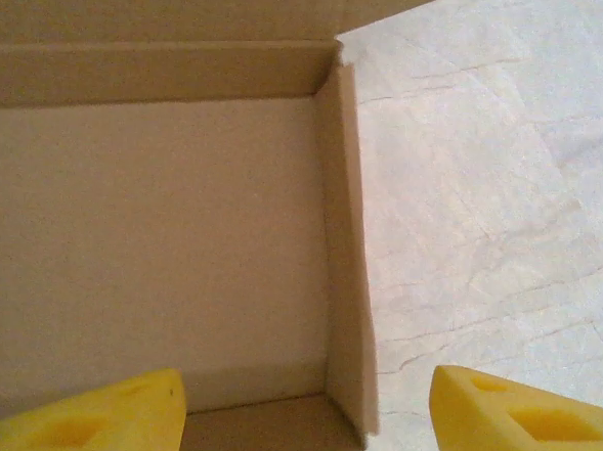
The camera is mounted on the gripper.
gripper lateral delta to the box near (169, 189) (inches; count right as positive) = -2.3
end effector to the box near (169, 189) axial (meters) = 0.097
